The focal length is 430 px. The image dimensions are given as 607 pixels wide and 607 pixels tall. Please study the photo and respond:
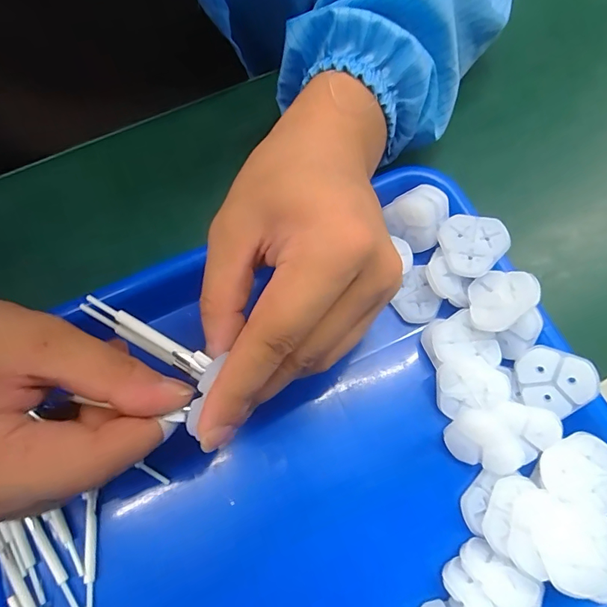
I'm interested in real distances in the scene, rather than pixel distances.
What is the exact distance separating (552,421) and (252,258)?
17.1 centimetres

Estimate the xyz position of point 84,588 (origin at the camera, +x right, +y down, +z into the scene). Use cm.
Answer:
(-10.9, 14.2, 21.3)

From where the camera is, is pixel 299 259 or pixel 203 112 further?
pixel 203 112

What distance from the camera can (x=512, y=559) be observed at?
0.659 feet

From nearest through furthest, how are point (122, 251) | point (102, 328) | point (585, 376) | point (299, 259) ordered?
point (299, 259), point (102, 328), point (585, 376), point (122, 251)

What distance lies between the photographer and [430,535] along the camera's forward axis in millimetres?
231

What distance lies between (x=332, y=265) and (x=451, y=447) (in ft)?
0.440

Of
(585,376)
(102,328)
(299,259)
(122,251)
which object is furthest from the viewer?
(122,251)

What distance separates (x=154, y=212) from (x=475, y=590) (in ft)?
0.969

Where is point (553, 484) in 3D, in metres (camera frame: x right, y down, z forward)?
(0.122, 0.089, 0.209)

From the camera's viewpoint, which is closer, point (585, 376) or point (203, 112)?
point (585, 376)

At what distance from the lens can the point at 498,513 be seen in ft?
0.696

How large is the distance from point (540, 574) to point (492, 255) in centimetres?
15.7

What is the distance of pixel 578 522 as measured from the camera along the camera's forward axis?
0.645ft

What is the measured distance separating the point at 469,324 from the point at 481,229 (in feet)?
0.181

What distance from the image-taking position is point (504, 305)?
0.228m

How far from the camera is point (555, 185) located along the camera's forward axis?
12.37 inches

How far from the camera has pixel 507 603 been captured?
0.190 metres

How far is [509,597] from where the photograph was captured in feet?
0.627

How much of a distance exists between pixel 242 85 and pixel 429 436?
27.6 cm

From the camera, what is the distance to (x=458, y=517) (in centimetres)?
22.5

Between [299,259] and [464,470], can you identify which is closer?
[299,259]

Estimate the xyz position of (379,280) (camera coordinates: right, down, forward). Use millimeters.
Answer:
(30, -9, 171)
